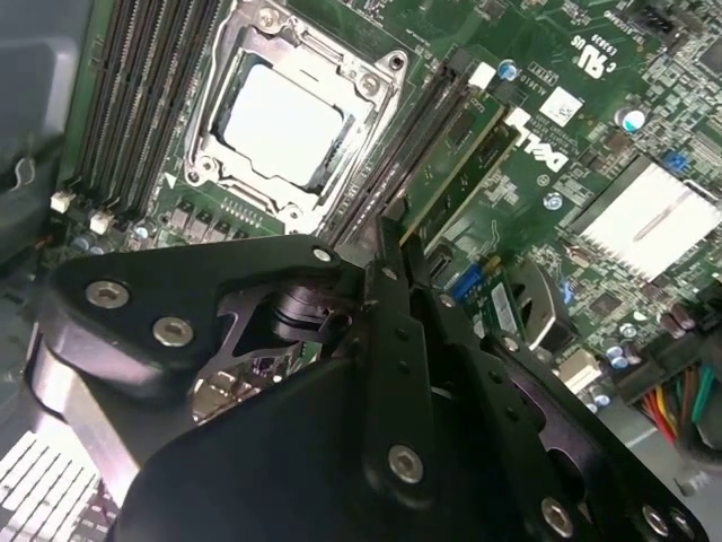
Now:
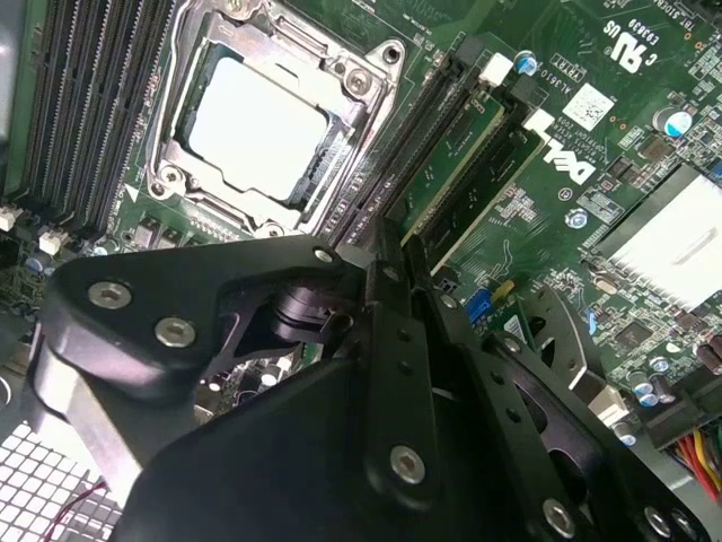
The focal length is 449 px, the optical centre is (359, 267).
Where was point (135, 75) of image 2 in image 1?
[180, 79]
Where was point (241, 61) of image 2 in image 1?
[271, 67]
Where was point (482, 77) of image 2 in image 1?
[470, 82]
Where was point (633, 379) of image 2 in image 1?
[606, 345]
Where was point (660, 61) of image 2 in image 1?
[619, 69]
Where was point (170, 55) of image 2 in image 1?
[210, 63]
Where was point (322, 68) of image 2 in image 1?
[338, 73]
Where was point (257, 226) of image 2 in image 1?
[279, 208]
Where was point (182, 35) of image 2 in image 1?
[220, 46]
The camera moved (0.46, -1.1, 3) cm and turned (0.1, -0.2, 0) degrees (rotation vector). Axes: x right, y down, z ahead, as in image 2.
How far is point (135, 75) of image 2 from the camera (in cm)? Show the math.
Same point in image 1: (180, 79)
Lens distortion: small
With the camera's turn undone = (180, 79) rotated by (-0.1, 0.2, 0) degrees = (182, 80)
Disparity in x = 182 − 135 = 47 px
Pixels from centre = 182 − 359 = -177 px
Depth = (focal length × move right − pixels from centre × move ahead) ÷ disparity = (449 × 0.46 − (-177) × 3) ÷ 47 = (206.54 − (-531)) ÷ 47 = 737.54 ÷ 47 = 15.7 cm
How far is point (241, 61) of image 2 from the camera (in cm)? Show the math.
Same point in image 1: (271, 67)
Lens distortion: small
With the camera's turn undone = (271, 67) rotated by (-0.1, 0.2, 0) degrees = (273, 68)
Disparity in x = 273 − 241 = 32 px
Pixels from centre = 273 − 359 = -86 px
Depth = (focal length × move right − pixels from centre × move ahead) ÷ disparity = (449 × 0.46 − (-86) × 3) ÷ 32 = (206.54 − (-258)) ÷ 32 = 464.54 ÷ 32 = 14.5 cm
